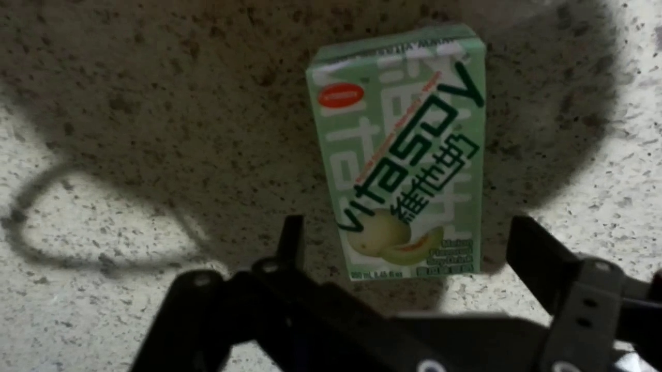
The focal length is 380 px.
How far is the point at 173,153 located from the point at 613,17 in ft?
0.709

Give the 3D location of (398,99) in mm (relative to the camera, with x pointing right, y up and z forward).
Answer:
(24, 32, 141)

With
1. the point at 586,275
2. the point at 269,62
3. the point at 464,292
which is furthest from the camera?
the point at 464,292

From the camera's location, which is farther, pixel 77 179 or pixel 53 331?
pixel 53 331

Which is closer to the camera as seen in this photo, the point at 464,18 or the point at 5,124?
the point at 464,18

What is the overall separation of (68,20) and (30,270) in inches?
7.42

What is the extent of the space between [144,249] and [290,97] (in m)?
0.148

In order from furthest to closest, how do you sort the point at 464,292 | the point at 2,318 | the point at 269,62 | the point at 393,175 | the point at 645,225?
the point at 2,318, the point at 464,292, the point at 645,225, the point at 269,62, the point at 393,175

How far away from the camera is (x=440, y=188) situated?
15.8cm

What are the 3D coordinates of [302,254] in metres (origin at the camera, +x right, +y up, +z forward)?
(-0.012, -0.027, 0.149)

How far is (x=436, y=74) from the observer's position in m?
0.135

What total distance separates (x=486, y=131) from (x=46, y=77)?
0.729 feet

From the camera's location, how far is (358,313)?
88 millimetres

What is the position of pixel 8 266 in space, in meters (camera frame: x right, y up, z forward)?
(-0.230, -0.056, 0.269)

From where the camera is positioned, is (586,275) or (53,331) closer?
(586,275)

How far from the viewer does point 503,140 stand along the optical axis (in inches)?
7.46

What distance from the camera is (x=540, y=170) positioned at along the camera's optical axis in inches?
7.71

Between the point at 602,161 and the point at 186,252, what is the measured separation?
0.244 m

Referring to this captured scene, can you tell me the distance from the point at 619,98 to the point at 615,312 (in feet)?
0.416

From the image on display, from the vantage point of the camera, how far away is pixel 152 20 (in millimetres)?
174

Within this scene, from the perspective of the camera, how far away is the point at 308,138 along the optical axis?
0.198 metres

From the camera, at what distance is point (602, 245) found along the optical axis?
0.216 m

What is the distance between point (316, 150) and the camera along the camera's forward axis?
0.659ft
